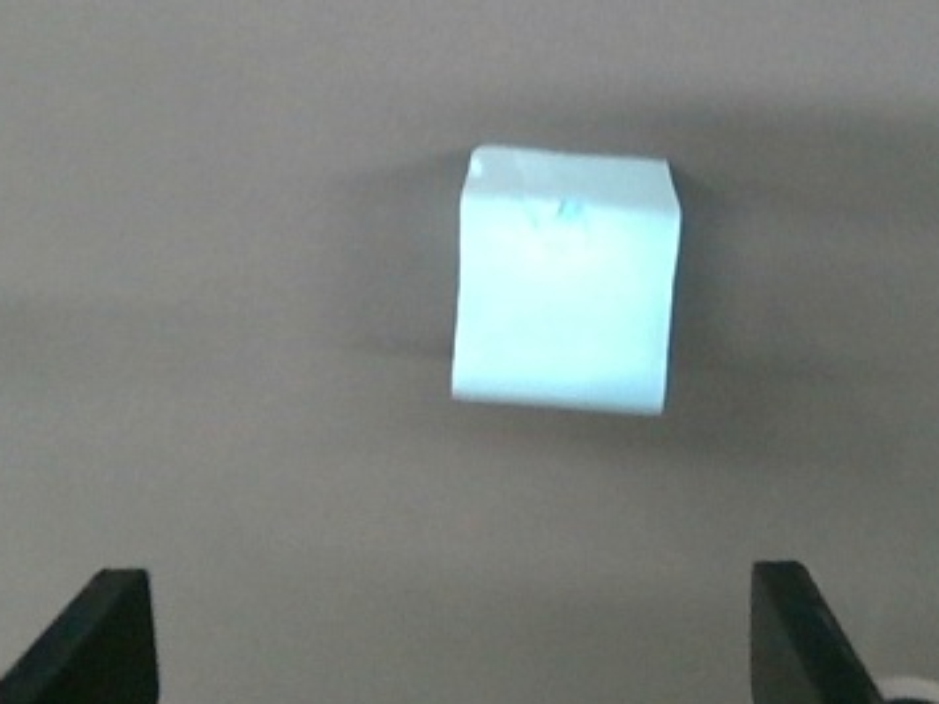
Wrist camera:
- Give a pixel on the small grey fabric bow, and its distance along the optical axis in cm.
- Not in this picture.
- the blue cube how wide
- 5.6 cm.
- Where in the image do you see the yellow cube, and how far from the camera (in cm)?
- Yellow cube not visible.
